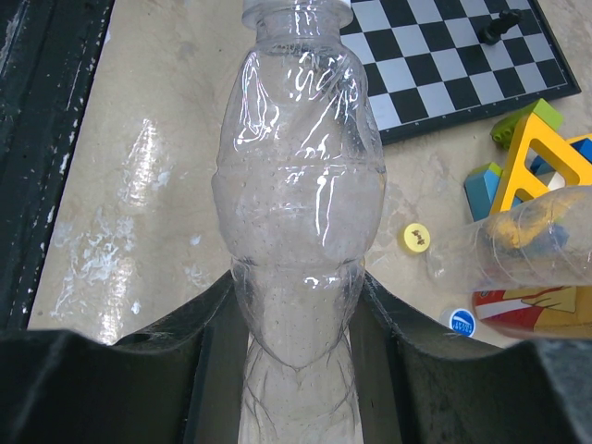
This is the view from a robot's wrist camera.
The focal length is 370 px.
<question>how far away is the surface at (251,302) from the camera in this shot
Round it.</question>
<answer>It's about 4in away.</answer>
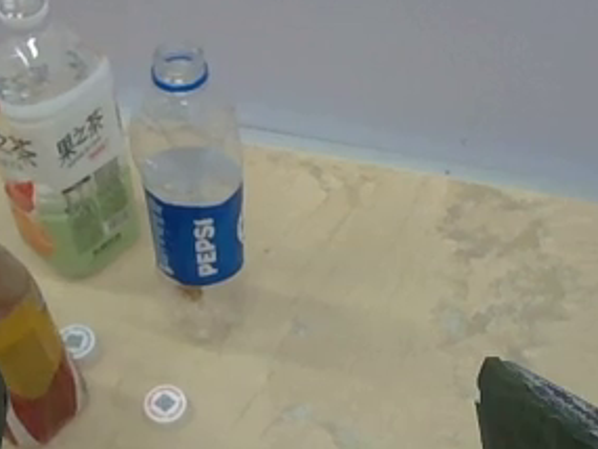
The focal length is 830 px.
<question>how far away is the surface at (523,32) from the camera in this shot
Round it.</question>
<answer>It's about 25in away.</answer>
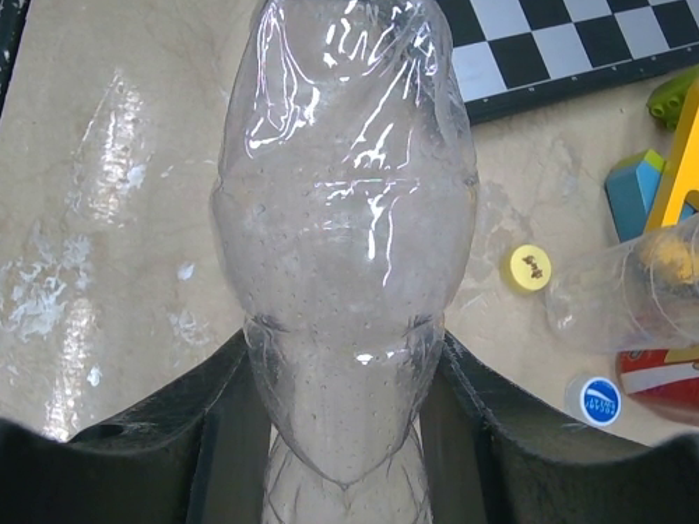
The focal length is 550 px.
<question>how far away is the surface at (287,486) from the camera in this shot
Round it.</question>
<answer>It's about 4in away.</answer>
